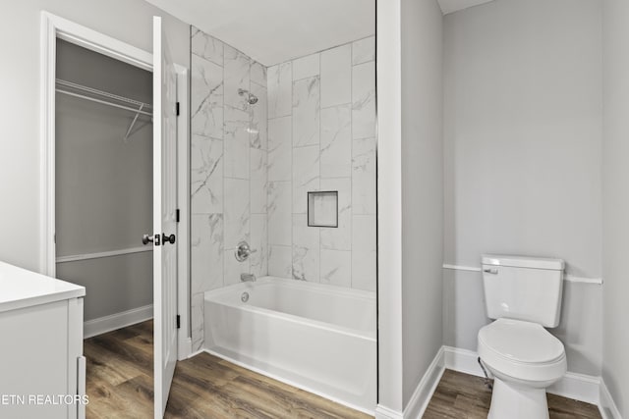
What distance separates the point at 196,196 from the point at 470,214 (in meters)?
1.99

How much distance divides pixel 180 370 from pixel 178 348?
7.4 inches

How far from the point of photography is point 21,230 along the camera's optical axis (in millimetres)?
1691

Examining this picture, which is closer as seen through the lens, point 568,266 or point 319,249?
point 568,266

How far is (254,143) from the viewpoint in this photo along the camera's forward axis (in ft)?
10.2

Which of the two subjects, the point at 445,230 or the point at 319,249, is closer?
the point at 445,230

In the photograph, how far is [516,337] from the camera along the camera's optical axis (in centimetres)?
180

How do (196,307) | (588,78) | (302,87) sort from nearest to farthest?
1. (588,78)
2. (196,307)
3. (302,87)

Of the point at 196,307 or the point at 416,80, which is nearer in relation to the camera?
the point at 416,80

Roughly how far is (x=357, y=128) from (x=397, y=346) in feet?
5.70

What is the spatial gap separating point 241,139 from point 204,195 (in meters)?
0.64

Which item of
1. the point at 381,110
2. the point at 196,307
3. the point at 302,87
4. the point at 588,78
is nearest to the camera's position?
the point at 381,110

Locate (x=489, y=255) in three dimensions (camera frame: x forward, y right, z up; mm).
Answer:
(2193, 1137, -300)

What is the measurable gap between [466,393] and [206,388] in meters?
1.59

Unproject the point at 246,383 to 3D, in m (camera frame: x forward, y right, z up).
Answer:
(2.16, -0.44, -1.11)

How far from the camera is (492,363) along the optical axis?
5.44 ft

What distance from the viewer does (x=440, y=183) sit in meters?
2.36

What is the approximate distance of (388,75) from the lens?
1.67 metres

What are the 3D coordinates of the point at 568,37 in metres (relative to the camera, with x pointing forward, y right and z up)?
(2.05, 1.54, 1.04)

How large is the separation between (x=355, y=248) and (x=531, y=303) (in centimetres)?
125

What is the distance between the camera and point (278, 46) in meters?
2.86

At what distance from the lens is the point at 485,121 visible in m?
2.29

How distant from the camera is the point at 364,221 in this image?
274 cm
